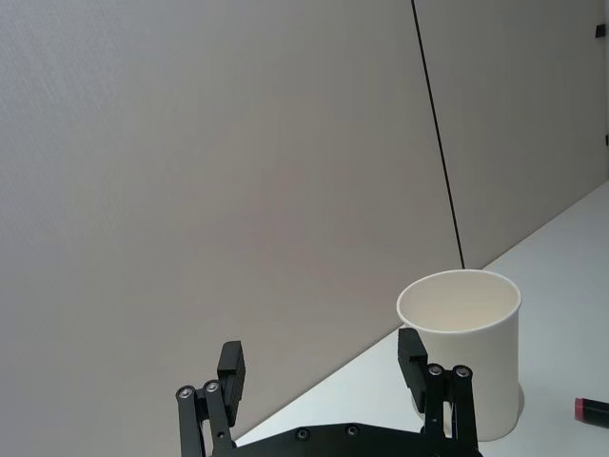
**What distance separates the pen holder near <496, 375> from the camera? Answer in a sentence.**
Judging by eye, the pen holder near <496, 375> is 25.8cm from the camera.

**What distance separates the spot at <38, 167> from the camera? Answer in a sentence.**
Judging by eye, the spot at <38, 167> is 25.8cm from the camera.

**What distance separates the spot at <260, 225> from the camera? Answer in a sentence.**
Judging by eye, the spot at <260, 225> is 34.9cm from the camera.

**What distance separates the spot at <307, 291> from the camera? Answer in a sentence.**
Judging by eye, the spot at <307, 291> is 38.4cm from the camera.

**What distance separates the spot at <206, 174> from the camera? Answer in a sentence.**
Judging by eye, the spot at <206, 174> is 31.9cm from the camera.

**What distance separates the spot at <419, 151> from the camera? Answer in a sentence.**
Judging by eye, the spot at <419, 151> is 43.9cm from the camera.

